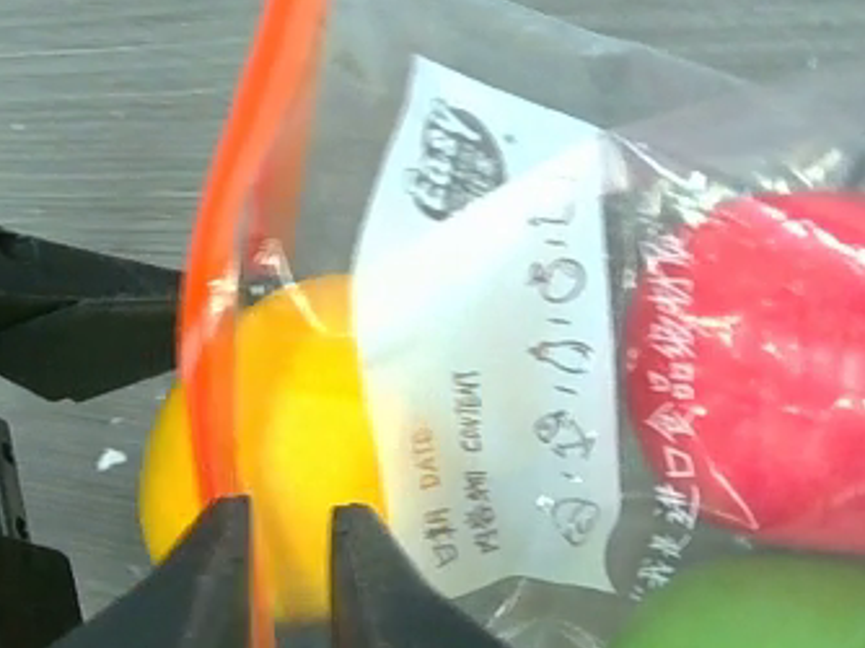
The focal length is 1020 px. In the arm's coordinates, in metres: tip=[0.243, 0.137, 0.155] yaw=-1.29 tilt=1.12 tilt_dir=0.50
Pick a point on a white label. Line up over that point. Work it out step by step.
White label: pixel (480, 278)
Where the gripper would land: (512, 561)
Gap right in the image ~ 0.016 m (as if seen from straight overhead; perspective puts the point's pixel left of the landing spot)
Gap up in the image ~ 0.053 m
Image right, in the arm's axes = (cos(yaw), sin(yaw)) = (cos(-1.29), sin(-1.29)) = (0.277, -0.961)
Image up, in the arm's axes = (-sin(yaw), cos(yaw)) = (0.961, 0.277)
Move = gap right * image right + gap up * image up = 0.016 * (0.277, -0.961) + 0.053 * (0.961, 0.277) = (0.055, -0.001) m
New position = tip + move = (0.243, 0.137) + (0.055, -0.001) = (0.298, 0.136) m
Distance to move = sqrt(0.055**2 + (-0.001)**2) = 0.055 m
Lined up before the move (within 0.02 m)? 0.055 >= 0.02, so no
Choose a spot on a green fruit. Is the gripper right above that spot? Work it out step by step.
Green fruit: pixel (739, 615)
Where the gripper would land: (512, 561)
Gap right in the image ~ 0.058 m
Gap up in the image ~ -0.014 m
Image right, in the arm's axes = (cos(yaw), sin(yaw)) = (cos(-1.29), sin(-1.29)) = (0.277, -0.961)
Image up, in the arm's axes = (-sin(yaw), cos(yaw)) = (0.961, 0.277)
Move = gap right * image right + gap up * image up = 0.058 * (0.277, -0.961) + (-0.014) * (0.961, 0.277) = (0.003, -0.060) m
New position = tip + move = (0.243, 0.137) + (0.003, -0.060) = (0.246, 0.077) m
Distance to move = sqrt(0.003**2 + (-0.060)**2) = 0.060 m
Lined up (within 0.02 m)? 0.060 >= 0.02, so no
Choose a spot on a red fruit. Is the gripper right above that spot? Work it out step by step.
Red fruit: pixel (842, 351)
Where the gripper would land: (512, 561)
Gap right in the image ~ 0.080 m
Gap up in the image ~ 0.033 m
Image right, in the arm's axes = (cos(yaw), sin(yaw)) = (cos(-1.29), sin(-1.29)) = (0.277, -0.961)
Image up, in the arm's axes = (-sin(yaw), cos(yaw)) = (0.961, 0.277)
Move = gap right * image right + gap up * image up = 0.080 * (0.277, -0.961) + 0.033 * (0.961, 0.277) = (0.054, -0.068) m
New position = tip + move = (0.243, 0.137) + (0.054, -0.068) = (0.297, 0.069) m
Distance to move = sqrt(0.054**2 + (-0.068)**2) = 0.087 m
Lined up (within 0.02 m)? 0.087 >= 0.02, so no
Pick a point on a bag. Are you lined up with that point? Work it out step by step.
Bag: pixel (710, 374)
Where the gripper would land: (512, 561)
Gap right in the image ~ 0.058 m
Gap up in the image ~ 0.030 m
Image right, in the arm's axes = (cos(yaw), sin(yaw)) = (cos(-1.29), sin(-1.29)) = (0.277, -0.961)
Image up, in the arm's axes = (-sin(yaw), cos(yaw)) = (0.961, 0.277)
Move = gap right * image right + gap up * image up = 0.058 * (0.277, -0.961) + 0.030 * (0.961, 0.277) = (0.045, -0.047) m
New position = tip + move = (0.243, 0.137) + (0.045, -0.047) = (0.288, 0.090) m
Distance to move = sqrt(0.045**2 + (-0.047)**2) = 0.065 m
Lined up (within 0.02 m)? 0.065 >= 0.02, so no
